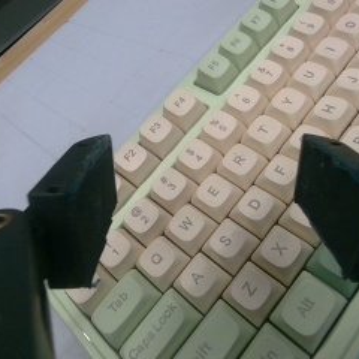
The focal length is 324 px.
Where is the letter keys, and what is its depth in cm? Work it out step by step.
Position in the image: (212, 197)
Edge pixels: (204, 212), (227, 180)
Size in the image = sqrt((227 - 204)^2 + (212 - 180)^2) = 39 px
Physical size: about 1.7 cm
Distance from the camera = focal length * physical size / size in the image = 324 * 1.7 / 39 = 14.1 cm
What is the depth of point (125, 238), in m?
0.141
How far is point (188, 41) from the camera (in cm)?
25.6
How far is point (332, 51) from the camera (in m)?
0.160
